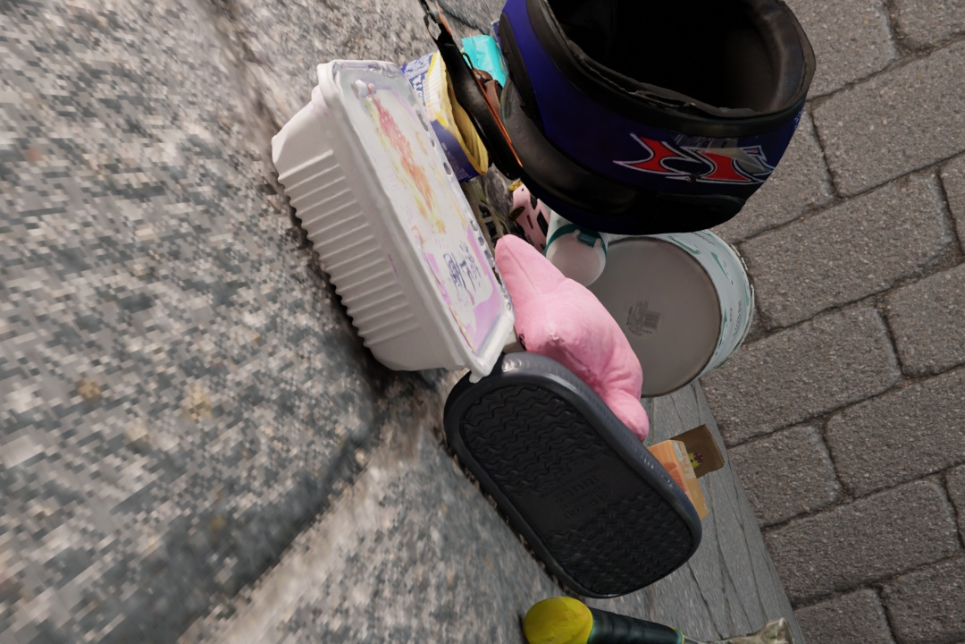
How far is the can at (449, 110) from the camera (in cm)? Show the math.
Edge pixels: (419, 57), (478, 175)
True span ≈ 10.8 cm
Span in the image = √((478 - 419)² + (175 - 57)²) = 132 px
Focal length ≈ 820 px
Depth = focal length · true span / span in the image = 820 · 10.8 / 132 = 67.1 cm
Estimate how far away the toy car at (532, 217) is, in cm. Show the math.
Edge pixels: (515, 181), (543, 252)
True span ≈ 8.7 cm
Span in the image = √((543 - 515)² + (252 - 181)²) = 76 px
Depth = focal length · true span / span in the image = 820 · 8.7 / 76 = 93.9 cm
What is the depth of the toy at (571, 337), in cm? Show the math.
Edge pixels: (498, 239), (646, 437)
True span ≈ 19.2 cm
Span in the image = √((646 - 498)² + (437 - 239)²) = 247 px
Depth = focal length · true span / span in the image = 820 · 19.2 / 247 = 63.7 cm
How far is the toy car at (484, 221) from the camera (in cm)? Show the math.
Edge pixels: (460, 182), (493, 255)
True span ≈ 6.9 cm
Span in the image = √((493 - 460)² + (255 - 182)²) = 80 px
Depth = focal length · true span / span in the image = 820 · 6.9 / 80 = 70.7 cm
